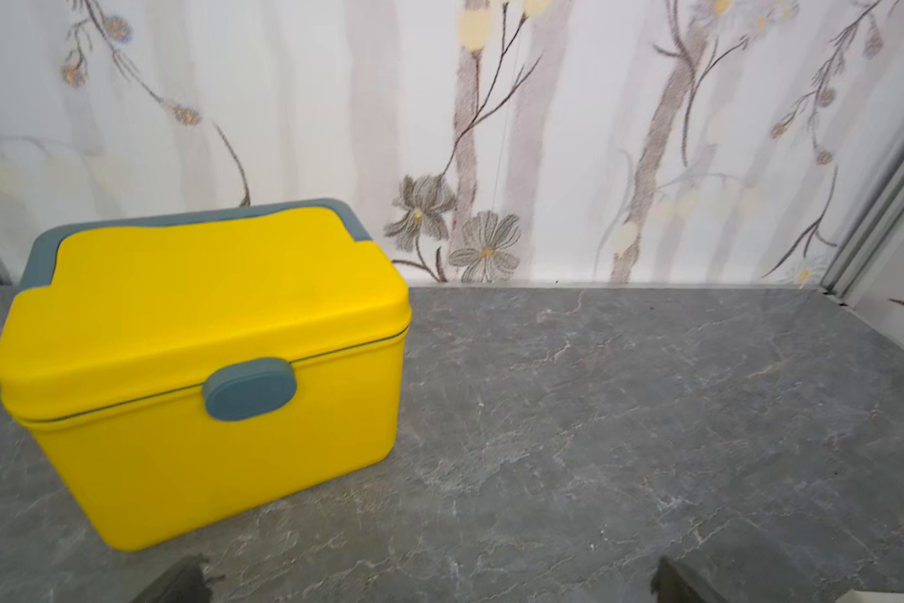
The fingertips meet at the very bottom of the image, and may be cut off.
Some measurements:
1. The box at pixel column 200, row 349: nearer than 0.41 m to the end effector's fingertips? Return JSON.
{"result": true}
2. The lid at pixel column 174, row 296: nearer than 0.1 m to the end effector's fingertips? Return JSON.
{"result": false}
